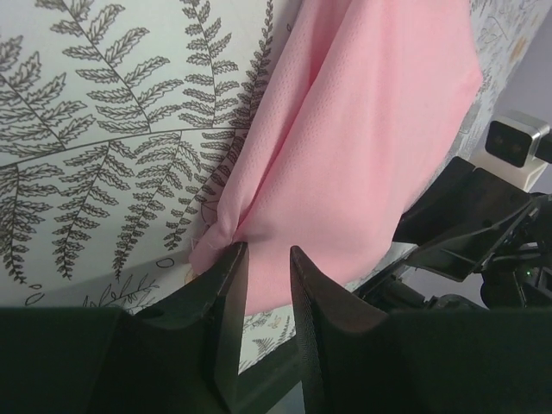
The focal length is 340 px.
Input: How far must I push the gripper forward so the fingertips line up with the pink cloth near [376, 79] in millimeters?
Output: 58 millimetres more.
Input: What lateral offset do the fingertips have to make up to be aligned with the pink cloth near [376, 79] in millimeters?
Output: 48 millimetres to the right or so.
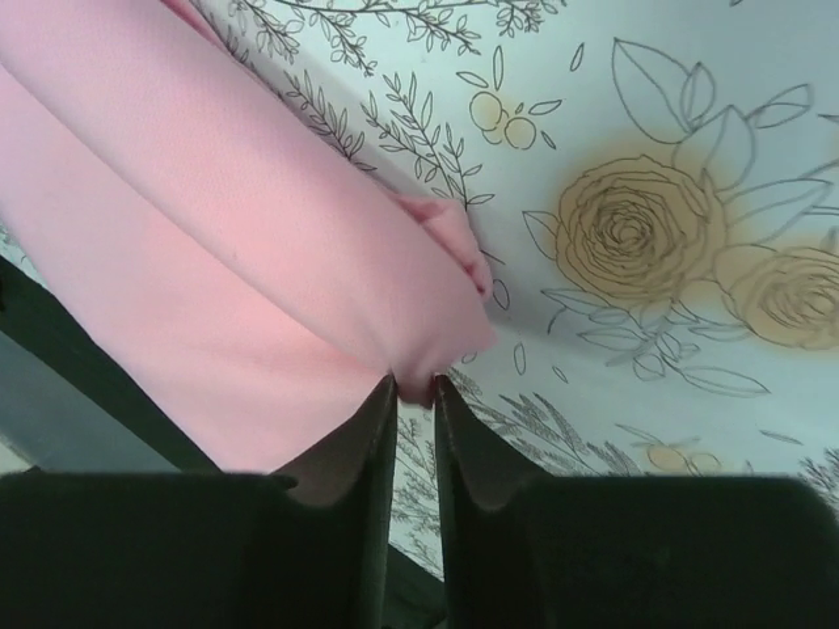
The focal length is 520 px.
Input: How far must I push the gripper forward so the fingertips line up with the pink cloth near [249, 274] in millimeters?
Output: 26 millimetres more.
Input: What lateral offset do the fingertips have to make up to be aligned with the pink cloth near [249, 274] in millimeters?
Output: 49 millimetres to the left or so.
